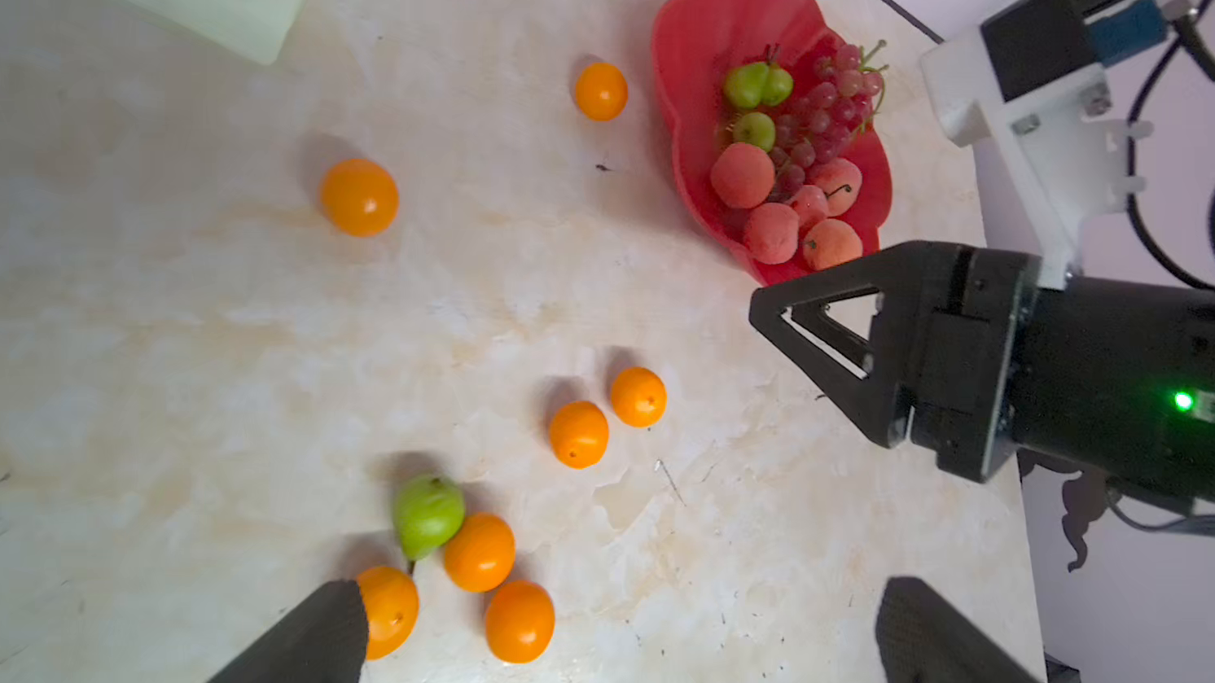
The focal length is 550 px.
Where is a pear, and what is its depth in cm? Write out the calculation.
Location: (427, 516)
Edges: (406, 482), (446, 542)
Size in the image = sqrt((446 - 406)**2 + (542 - 482)**2) = 72 px
Real size ~ 3.0 cm
Distance from the camera = focal length * real size / size in the image = 550 * 3.0 / 72 = 22.9 cm
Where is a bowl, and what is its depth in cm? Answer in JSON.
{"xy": [699, 34], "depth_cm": 40.1}
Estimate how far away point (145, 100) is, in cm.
22.3
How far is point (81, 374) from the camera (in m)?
0.199
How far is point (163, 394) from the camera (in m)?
0.212
